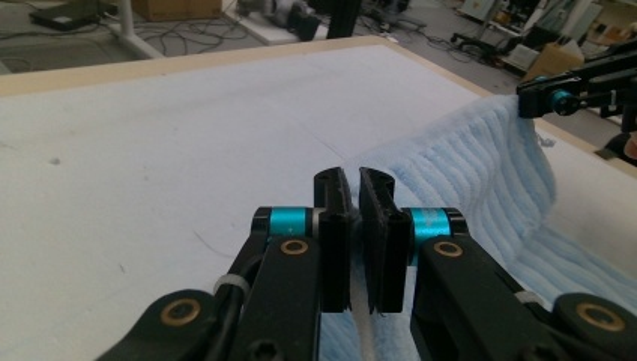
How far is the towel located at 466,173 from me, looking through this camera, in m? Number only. 0.203
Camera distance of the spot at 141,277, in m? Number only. 0.173
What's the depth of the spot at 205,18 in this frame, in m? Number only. 2.179
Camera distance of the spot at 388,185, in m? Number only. 0.098
